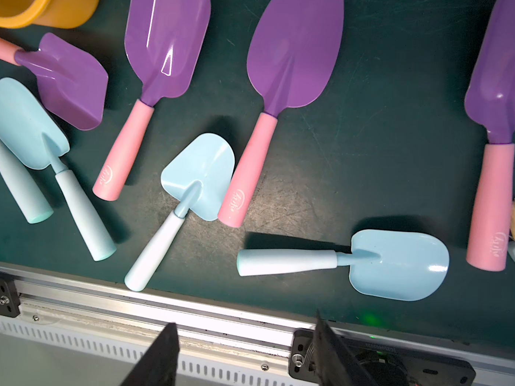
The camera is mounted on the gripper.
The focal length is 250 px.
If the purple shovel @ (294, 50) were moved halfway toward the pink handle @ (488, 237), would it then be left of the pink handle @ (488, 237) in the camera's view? yes
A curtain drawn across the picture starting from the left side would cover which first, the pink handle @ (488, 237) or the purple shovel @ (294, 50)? the purple shovel
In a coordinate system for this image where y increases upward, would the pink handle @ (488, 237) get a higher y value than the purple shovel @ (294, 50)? no
